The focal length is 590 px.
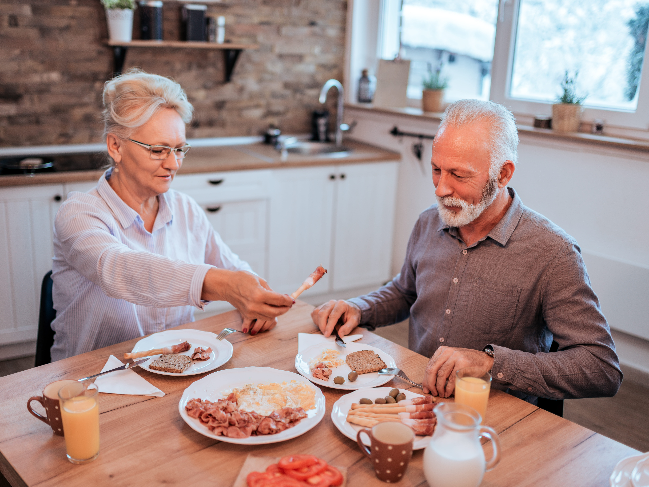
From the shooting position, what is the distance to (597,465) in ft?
3.73

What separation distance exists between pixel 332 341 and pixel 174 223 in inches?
27.4

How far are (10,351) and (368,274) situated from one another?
2197 millimetres

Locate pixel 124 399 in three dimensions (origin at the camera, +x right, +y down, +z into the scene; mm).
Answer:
(-438, 341, 1278)

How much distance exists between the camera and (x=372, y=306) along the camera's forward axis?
1.82m

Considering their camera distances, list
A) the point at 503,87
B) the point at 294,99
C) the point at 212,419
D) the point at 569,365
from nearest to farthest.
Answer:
the point at 212,419
the point at 569,365
the point at 503,87
the point at 294,99

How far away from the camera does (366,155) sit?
3.81 metres

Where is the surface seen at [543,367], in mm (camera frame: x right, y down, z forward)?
(522, 297, 1423)

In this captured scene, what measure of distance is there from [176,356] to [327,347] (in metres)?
0.39

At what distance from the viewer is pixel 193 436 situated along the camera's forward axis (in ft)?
3.83

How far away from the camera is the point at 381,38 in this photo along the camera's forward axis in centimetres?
429

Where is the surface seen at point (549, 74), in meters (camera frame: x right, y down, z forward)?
(1.22, -0.92, 3.23)

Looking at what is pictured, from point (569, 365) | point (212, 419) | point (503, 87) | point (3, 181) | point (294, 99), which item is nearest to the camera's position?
point (212, 419)

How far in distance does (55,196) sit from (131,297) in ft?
5.39

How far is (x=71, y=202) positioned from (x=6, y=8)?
6.69 feet

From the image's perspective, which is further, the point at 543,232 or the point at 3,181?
the point at 3,181

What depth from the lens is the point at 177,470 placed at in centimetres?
106

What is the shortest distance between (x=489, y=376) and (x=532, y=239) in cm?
55

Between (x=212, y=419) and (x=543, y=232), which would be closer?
(x=212, y=419)

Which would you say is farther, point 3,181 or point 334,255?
point 334,255

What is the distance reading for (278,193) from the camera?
11.5ft

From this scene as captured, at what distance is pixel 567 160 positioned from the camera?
3.01 metres

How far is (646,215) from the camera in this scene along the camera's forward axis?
9.01 ft
